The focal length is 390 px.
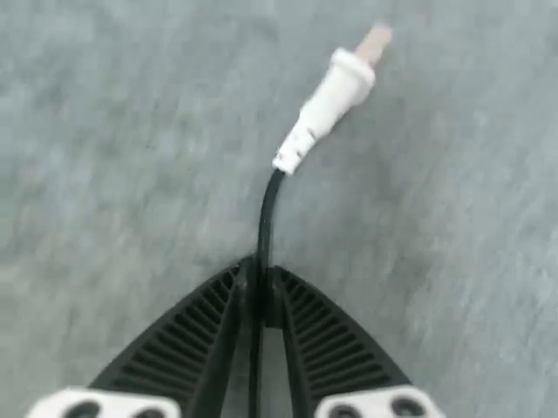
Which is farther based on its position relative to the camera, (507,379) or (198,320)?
(507,379)

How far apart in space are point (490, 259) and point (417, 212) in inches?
1.28

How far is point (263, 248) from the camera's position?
0.142 m

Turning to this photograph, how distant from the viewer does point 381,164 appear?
0.472 feet

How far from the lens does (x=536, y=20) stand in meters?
0.145

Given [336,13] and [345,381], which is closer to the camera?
[345,381]

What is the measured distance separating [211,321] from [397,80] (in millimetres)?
105

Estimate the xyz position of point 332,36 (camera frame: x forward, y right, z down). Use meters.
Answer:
(0.142, 0.016, -0.063)

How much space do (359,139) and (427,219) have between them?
38mm

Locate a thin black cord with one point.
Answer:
(266, 210)

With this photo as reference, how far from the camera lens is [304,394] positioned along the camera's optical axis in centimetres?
8.1

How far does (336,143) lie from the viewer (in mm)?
145

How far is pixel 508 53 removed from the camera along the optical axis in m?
0.144

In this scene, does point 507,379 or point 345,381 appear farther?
point 507,379

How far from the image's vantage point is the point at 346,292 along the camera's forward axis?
14.6 cm

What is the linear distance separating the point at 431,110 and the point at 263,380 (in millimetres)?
115

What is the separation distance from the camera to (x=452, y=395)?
5.57 inches

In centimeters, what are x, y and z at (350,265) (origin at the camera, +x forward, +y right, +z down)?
(14.5, 2.3, 2.1)
